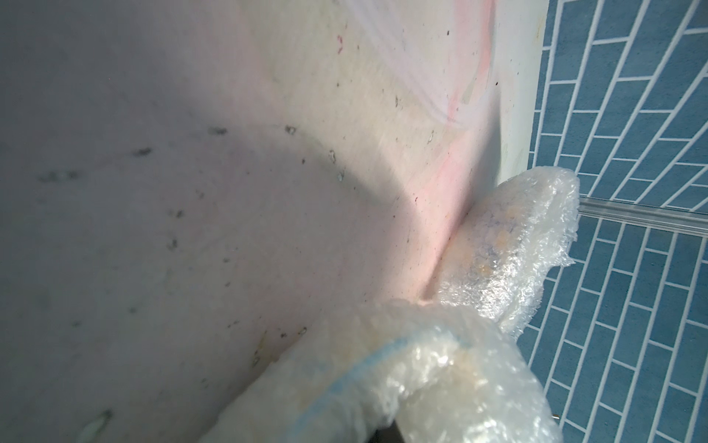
Is the bubble wrap seen at column 514, row 236 found on the right side of the jaws from the camera's view? True or false?
true
Distance from the jaw tips to the bubble wrap seen at column 514, row 236 along the approach axis? Tell me briefly.
The bubble wrap seen at column 514, row 236: 0.118m.
